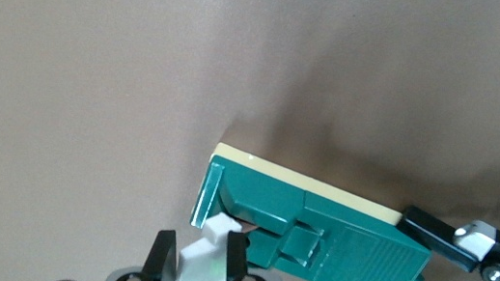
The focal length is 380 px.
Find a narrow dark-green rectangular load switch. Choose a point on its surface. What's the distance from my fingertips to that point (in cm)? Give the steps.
Where the fingertips would meet: pixel (202, 255), depth ≈ 16.4 cm
Narrow dark-green rectangular load switch: pixel (322, 234), depth ≈ 18.4 cm
Forward = object depth - fingertip depth = 18.4 - 16.4 = 2.0 cm
Right of the fingertips ≈ 5.8 cm
Down from the fingertips ≈ -0.3 cm
Total distance = √(forward² + right² + down²) = √(2.0² + 5.8² + (-0.3)²) = 6.1 cm
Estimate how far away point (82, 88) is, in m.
0.220
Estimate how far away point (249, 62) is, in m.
0.195
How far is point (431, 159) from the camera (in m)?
0.192
